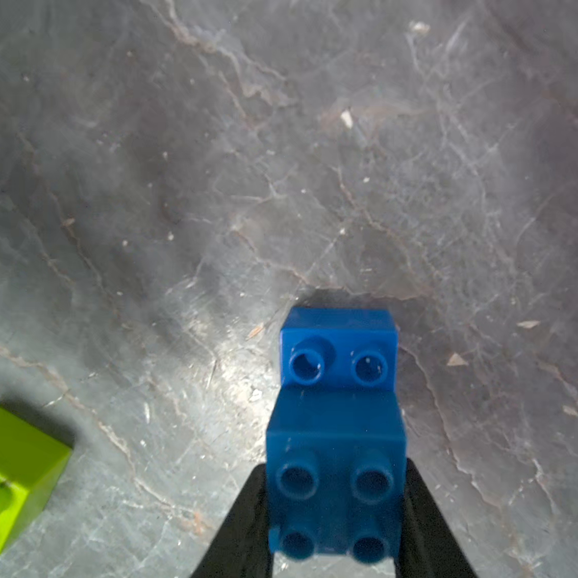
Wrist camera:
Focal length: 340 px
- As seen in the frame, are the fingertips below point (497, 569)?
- No.
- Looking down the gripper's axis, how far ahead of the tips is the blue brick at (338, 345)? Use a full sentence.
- Along the tool axis, the blue brick at (338, 345) sits beyond the tool tip by 0.016 metres.
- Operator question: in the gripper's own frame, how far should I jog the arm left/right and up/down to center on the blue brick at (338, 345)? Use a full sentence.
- It's 0.002 metres right and 0.035 metres up in the gripper's frame.
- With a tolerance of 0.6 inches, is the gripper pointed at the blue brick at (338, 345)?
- No
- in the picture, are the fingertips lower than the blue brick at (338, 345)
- Yes.
